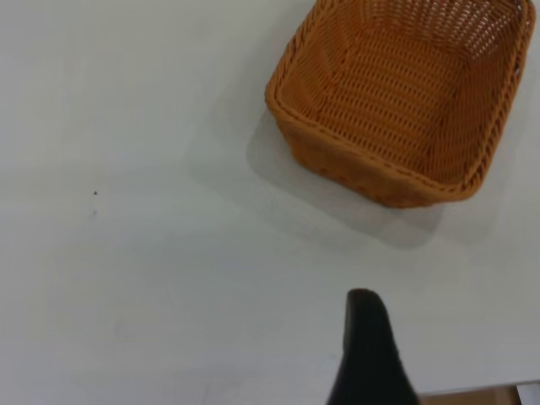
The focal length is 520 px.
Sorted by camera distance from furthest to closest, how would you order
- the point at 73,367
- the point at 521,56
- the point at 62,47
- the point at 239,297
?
the point at 62,47 > the point at 521,56 > the point at 239,297 > the point at 73,367

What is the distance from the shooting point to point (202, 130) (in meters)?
0.53

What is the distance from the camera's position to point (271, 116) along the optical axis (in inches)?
21.61

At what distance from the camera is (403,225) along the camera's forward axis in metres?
0.50

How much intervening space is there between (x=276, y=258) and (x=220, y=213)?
69mm

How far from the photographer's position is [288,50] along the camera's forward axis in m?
0.47

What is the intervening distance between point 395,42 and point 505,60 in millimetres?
127

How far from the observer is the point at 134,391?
40.5 centimetres

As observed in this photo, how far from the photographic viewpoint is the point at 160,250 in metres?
0.46

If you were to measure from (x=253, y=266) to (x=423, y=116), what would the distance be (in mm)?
251

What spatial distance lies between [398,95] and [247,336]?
12.11 inches

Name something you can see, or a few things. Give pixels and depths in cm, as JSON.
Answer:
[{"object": "basket", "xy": [401, 97], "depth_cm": 56.4}]

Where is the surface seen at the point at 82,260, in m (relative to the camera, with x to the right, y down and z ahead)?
(-0.168, 0.045, 0.450)

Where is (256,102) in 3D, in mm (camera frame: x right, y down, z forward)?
(-21, -115, 557)

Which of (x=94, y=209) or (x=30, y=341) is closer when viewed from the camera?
(x=30, y=341)

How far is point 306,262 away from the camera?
18.62 inches

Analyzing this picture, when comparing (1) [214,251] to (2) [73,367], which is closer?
(2) [73,367]

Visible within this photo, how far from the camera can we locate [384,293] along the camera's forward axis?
18.41 inches
